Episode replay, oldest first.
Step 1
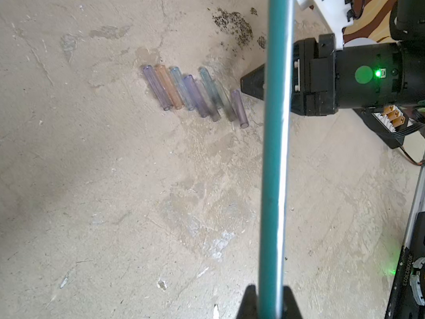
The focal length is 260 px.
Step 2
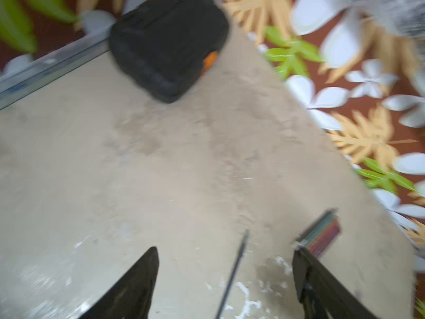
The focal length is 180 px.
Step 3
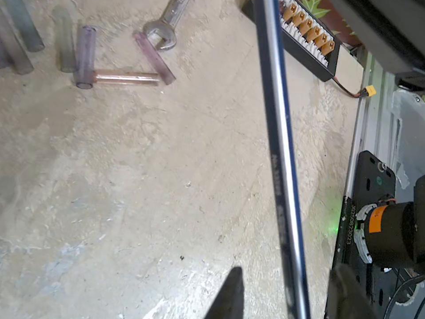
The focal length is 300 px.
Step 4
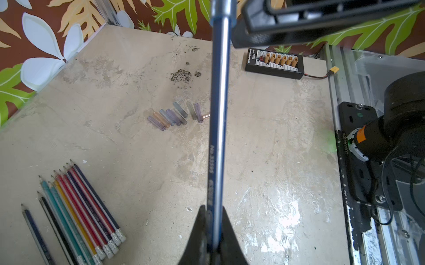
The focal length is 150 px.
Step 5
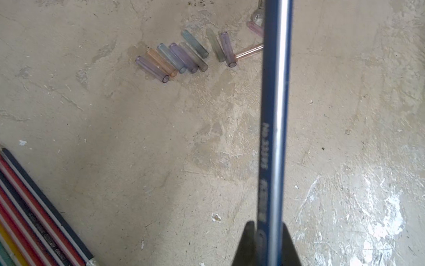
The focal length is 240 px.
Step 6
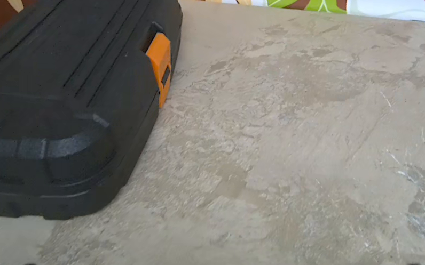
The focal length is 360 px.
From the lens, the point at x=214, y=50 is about 0.392 m away.
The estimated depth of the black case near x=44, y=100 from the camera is 0.231 m.
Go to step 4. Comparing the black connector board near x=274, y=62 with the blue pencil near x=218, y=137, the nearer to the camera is the blue pencil.
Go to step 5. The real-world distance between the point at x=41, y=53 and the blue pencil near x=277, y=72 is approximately 0.379 m.
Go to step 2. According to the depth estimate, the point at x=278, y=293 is 0.381 m from the camera.
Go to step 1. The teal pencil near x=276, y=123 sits 0.066 m from the camera.
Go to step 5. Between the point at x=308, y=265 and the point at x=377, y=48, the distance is 0.251 m.
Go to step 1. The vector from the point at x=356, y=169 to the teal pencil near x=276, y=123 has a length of 0.345 m.
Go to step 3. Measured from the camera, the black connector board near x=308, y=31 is 0.354 m away.
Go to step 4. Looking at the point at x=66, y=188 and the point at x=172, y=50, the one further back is the point at x=172, y=50.
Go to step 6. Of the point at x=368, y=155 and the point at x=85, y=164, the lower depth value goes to the point at x=85, y=164.
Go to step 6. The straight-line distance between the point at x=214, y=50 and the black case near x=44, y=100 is 0.205 m.
